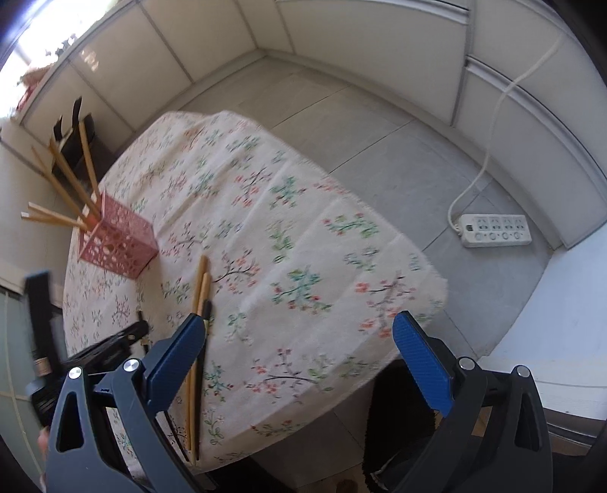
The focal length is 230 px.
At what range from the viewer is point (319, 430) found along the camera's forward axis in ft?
1.226

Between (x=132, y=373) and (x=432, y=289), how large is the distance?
21.8cm

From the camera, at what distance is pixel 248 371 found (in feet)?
0.640

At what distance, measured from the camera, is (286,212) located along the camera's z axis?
24.4 centimetres

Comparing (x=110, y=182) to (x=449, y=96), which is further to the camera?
(x=110, y=182)

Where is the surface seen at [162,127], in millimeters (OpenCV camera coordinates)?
(-314, -281, 411)

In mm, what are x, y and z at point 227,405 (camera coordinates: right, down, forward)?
(-71, 153, 186)

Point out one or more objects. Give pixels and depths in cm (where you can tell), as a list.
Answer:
- dark chair (70, 140)
- white power strip (495, 229): 38.1 cm

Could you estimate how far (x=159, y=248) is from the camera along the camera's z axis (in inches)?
10.98

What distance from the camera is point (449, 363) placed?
6.4 cm

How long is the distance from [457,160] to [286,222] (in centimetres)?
55.0

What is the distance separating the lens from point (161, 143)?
1.243ft

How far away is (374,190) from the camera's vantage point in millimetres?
523

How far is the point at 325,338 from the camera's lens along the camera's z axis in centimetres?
19.1

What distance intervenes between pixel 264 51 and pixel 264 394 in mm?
1449

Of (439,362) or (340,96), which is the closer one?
(439,362)

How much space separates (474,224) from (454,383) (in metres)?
0.484

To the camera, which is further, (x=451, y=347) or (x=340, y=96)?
(x=340, y=96)
